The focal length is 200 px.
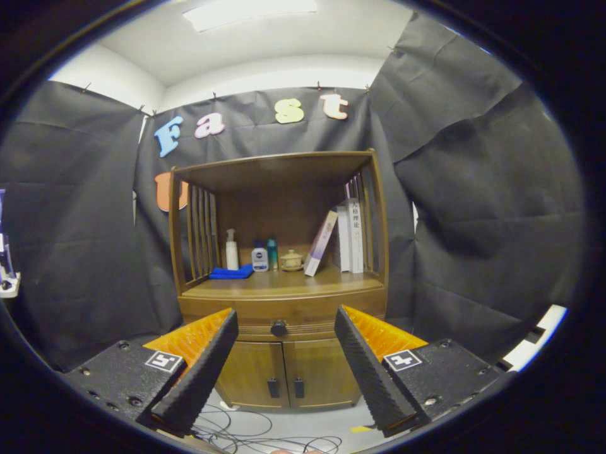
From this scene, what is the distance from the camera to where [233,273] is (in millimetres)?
656

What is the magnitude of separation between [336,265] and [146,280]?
1.22 metres

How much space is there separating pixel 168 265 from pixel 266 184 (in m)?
0.92

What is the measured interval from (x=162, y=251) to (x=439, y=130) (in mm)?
1726

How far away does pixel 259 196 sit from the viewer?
2.676 ft

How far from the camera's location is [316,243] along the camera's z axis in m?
0.67

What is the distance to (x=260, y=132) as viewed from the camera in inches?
45.82

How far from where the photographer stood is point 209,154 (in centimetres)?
113.5

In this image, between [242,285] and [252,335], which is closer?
[252,335]

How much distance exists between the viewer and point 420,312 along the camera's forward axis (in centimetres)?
88.6

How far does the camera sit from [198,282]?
0.56 m

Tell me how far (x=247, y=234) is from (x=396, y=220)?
0.82 metres

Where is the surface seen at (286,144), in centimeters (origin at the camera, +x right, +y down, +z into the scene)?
(-9.5, -58.4, 115.8)

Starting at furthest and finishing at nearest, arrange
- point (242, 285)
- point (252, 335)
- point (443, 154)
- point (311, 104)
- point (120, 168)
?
point (311, 104), point (120, 168), point (443, 154), point (242, 285), point (252, 335)

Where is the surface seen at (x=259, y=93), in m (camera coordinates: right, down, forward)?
(-0.307, -1.197, 1.209)

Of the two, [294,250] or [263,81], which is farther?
[263,81]

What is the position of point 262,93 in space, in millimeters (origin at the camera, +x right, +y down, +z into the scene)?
(-281, -1182, 1208)

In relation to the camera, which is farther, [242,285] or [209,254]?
[209,254]

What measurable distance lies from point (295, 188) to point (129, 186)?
3.705ft

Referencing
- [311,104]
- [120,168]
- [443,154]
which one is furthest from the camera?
[311,104]

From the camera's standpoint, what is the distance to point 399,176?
1083 millimetres

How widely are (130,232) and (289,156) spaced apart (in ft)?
3.88

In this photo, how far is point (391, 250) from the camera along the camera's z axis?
3.507ft
